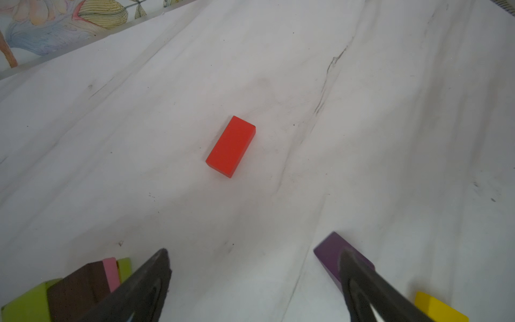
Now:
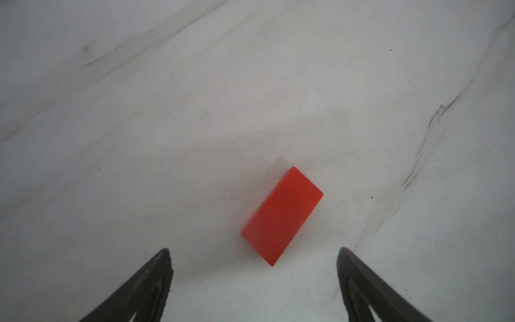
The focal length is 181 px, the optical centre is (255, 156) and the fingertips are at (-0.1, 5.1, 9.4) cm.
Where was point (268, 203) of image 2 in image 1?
[220, 140]
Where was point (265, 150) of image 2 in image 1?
[217, 114]
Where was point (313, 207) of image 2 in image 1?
[251, 136]
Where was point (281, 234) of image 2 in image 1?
[231, 155]
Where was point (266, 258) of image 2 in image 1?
[225, 173]
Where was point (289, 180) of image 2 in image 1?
[232, 123]
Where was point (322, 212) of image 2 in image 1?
[261, 141]
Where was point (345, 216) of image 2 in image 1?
[277, 140]
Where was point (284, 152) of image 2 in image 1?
[230, 112]
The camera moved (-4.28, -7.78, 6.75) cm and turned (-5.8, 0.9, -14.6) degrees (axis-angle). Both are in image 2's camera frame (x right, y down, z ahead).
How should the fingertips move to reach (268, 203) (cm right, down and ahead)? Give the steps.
Same point in image 1: (220, 140)
Lens distortion: small
Without the rotation = (220, 140) rotated by (5.8, -0.9, 14.6) degrees = (224, 113)
Disparity in y = 113 - 203 = -90 px
Pixels from centre = 113 - 156 = -43 px
Depth = (focal length * move down - pixels from centre * move ahead) / disparity = (181 * (-7.78) - (-43) * 6.75) / (-90) = (-1408.18 - (-290.25)) / (-90) = -1117.93 / (-90) = 12.4 cm
Right of the camera ≈ 0.9 cm
Down from the camera ≈ 3.0 cm
Offset = (right, down, depth) - fingertips = (0.9, 3.0, 12.4) - (-0.1, 5.1, 9.4) = (1.0, -2.1, 3.0) cm
Would closing now pinch that exact spot? no
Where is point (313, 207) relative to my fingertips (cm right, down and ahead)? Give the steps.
Same point in image 1: (251, 136)
Lens distortion: small
Without the rotation = (251, 136) rotated by (5.8, -0.9, 14.6) degrees = (256, 117)
Disparity in y = 117 - 207 = -90 px
Pixels from centre = 117 - 156 = -39 px
Depth = (focal length * move down - pixels from centre * move ahead) / disparity = (181 * (-7.78) - (-39) * 6.75) / (-90) = (-1408.18 - (-263.25)) / (-90) = -1144.93 / (-90) = 12.7 cm
Right of the camera ≈ 4.1 cm
Down from the camera ≈ 3.4 cm
Offset = (right, down, depth) - fingertips = (4.1, 3.4, 12.7) - (-0.1, 5.1, 9.4) = (4.2, -1.7, 3.3) cm
Would closing now pinch that exact spot? no
